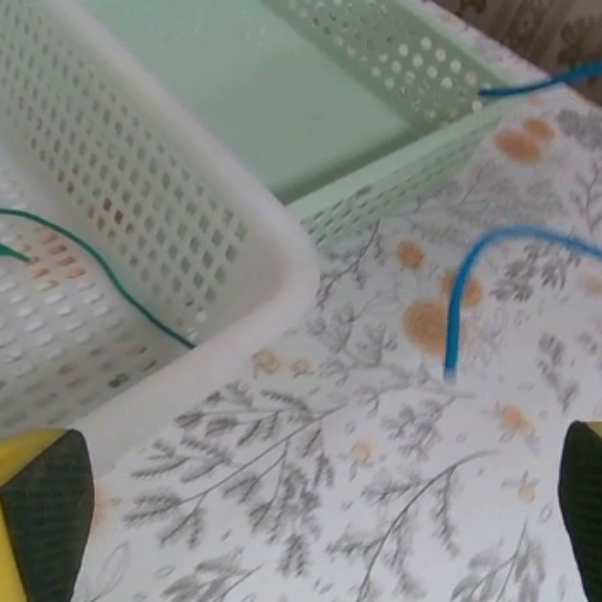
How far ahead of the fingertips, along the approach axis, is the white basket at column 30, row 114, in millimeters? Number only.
303
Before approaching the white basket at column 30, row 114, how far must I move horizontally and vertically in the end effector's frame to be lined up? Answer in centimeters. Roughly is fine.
left 17, then down 5
